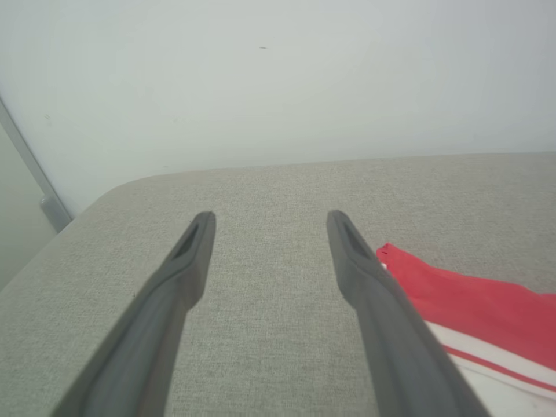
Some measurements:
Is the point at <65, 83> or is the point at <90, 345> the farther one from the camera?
point at <65, 83>
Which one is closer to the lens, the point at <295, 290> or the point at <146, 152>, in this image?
point at <295, 290>
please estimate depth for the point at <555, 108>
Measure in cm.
50.8
